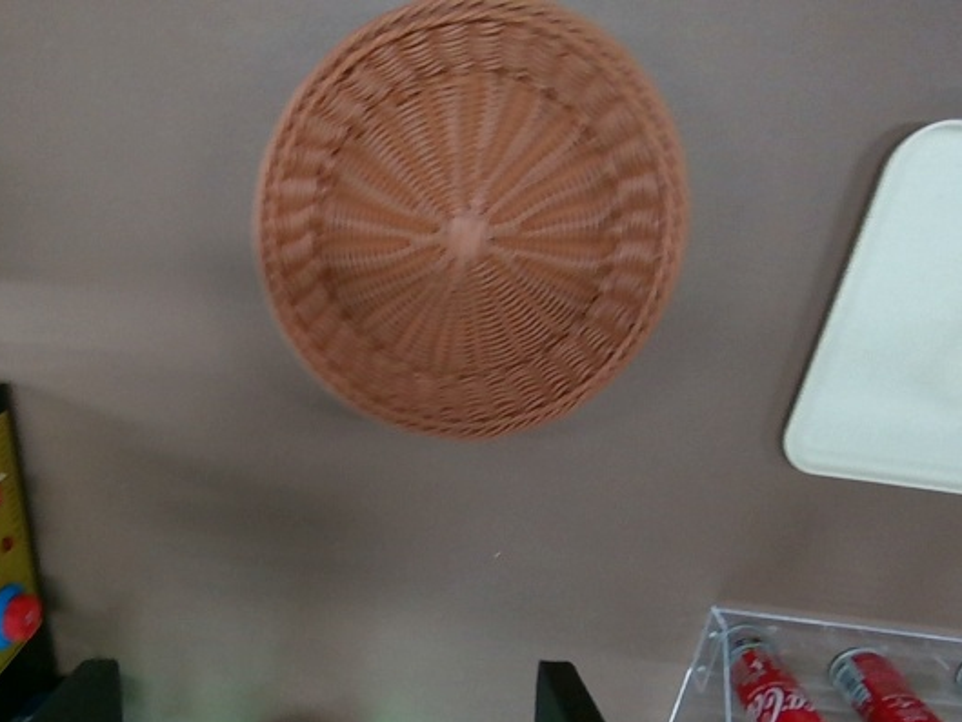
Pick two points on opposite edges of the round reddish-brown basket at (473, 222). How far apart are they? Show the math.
Real size: about 29.2 cm
Edge pixels: (257, 219), (686, 219)
Size in pixels = 686 - 257 = 429 px
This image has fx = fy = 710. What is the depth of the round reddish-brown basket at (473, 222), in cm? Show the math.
Depth = focal length * real size / size in pixels = 710 * 29.2 / 429 = 48.3 cm
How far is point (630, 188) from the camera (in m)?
0.488
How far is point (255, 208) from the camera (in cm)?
48.8
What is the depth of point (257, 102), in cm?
50.6
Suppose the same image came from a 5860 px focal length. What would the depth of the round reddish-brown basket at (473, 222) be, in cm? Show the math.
Depth = focal length * real size / size in pixels = 5860 * 29.2 / 429 = 398.9 cm
